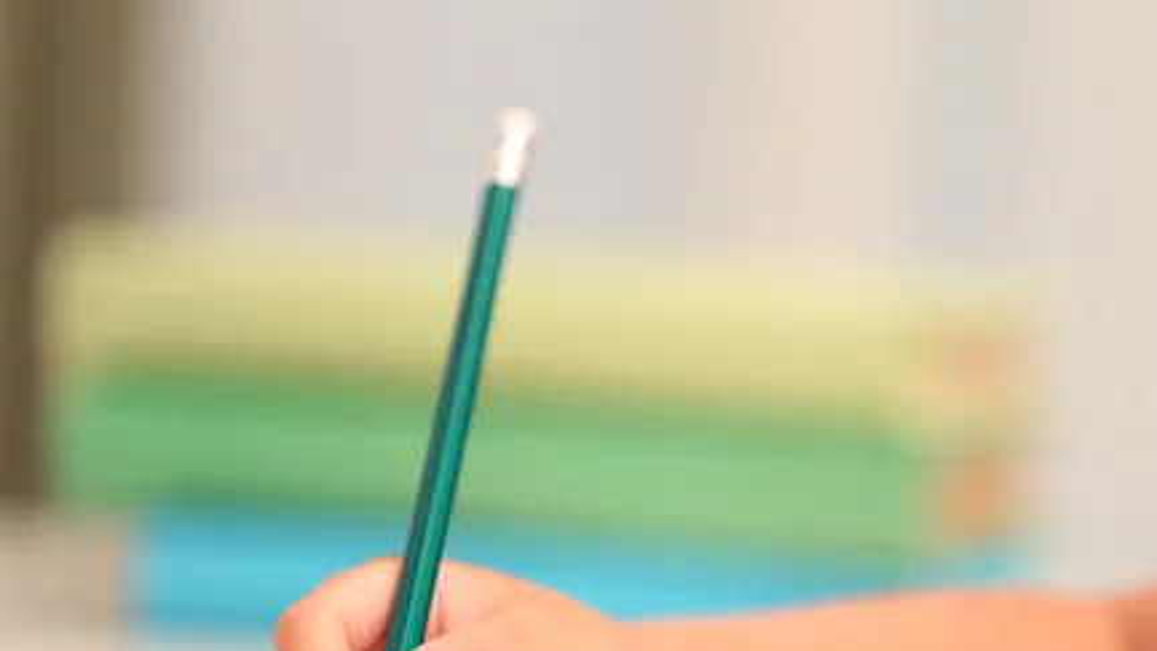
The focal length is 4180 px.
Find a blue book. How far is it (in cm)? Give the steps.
Pixel: (571, 563)
Edges: (137, 563), (1021, 571)
Span in the image = sqrt((1021 - 137)**2 + (571 - 563)**2) = 884 px
Real span ~ 28.9 cm
Depth = focal length * real span / span in the image = 4180 * 28.9 / 884 = 136.7 cm
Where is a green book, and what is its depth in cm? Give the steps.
Pixel: (547, 325)
Edges: (49, 285), (1021, 357)
Span in the image = sqrt((1021 - 49)**2 + (357 - 285)**2) = 975 px
Real span ~ 32.1 cm
Depth = focal length * real span / span in the image = 4180 * 32.1 / 975 = 137.6 cm
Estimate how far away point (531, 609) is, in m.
0.88
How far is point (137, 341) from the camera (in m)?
1.38
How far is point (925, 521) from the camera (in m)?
1.37
